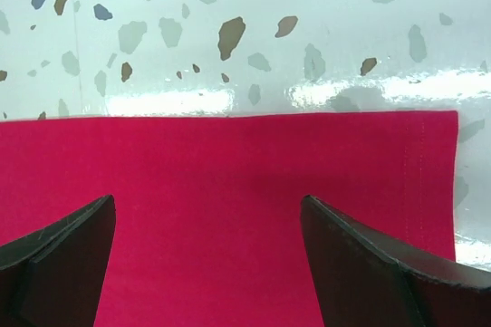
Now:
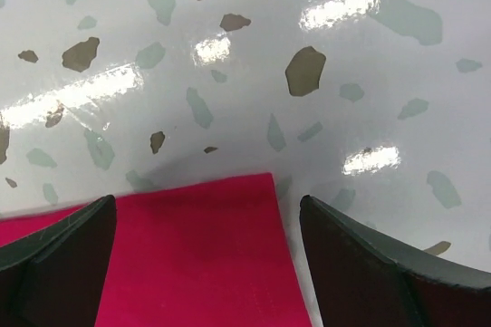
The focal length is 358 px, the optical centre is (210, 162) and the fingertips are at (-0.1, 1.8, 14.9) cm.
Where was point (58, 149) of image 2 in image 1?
[277, 57]
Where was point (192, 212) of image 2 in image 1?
[377, 135]
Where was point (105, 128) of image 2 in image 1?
[326, 46]
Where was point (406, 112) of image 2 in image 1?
out of view
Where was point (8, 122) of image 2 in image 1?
[244, 27]
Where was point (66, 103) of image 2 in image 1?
[300, 20]
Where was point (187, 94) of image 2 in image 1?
[411, 30]
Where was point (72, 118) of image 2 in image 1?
[301, 33]
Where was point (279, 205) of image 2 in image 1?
[458, 145]
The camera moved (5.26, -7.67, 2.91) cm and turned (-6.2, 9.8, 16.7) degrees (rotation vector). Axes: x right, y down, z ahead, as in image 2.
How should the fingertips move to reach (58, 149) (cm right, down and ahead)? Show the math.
Match in image 1: (277, 57)
Lens distortion: small
Corrected for the turn = (277, 57) rotated by (6.2, -9.8, -16.7) degrees = (178, 9)
Shift in y = 9 - 149 = -140 px
Pixels from centre = 9 - 162 = -153 px
Depth = (focal length * move down - pixels from centre * move ahead) / shift = (358 * (-7.67) - (-153) * 2.91) / (-140) = (-2745.86 - (-445.23)) / (-140) = -2300.63 / (-140) = 16.4 cm
Right of the camera = (x - centre x) * depth / focal length = (58 - 210) * 16.4 / 358 = -7.0 cm
Down from the camera = (y - centre y) * depth / focal length = (149 - 162) * 16.4 / 358 = -0.6 cm
Offset = (right, down, depth) - fingertips = (-7.0, -0.6, 16.4) - (-0.1, 1.8, 14.9) = (-6.9, -2.4, 1.5) cm
Between the fingers? no
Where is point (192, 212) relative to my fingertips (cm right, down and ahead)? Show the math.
Match in image 1: (377, 135)
Lens distortion: small
Corrected for the turn = (377, 135) rotated by (6.2, -9.8, -16.7) degrees = (291, 62)
Shift in y = 62 - 212 = -150 px
Pixels from centre = 62 - 162 = -100 px
Depth = (focal length * move down - pixels from centre * move ahead) / shift = (358 * (-7.67) - (-100) * 2.91) / (-150) = (-2745.86 - (-291)) / (-150) = -2454.86 / (-150) = 16.4 cm
Right of the camera = (x - centre x) * depth / focal length = (192 - 210) * 16.4 / 358 = -0.8 cm
Down from the camera = (y - centre y) * depth / focal length = (212 - 162) * 16.4 / 358 = 2.3 cm
Offset = (right, down, depth) - fingertips = (-0.8, 2.3, 16.4) - (-0.1, 1.8, 14.9) = (-0.7, 0.5, 1.5) cm
Between the fingers? maybe
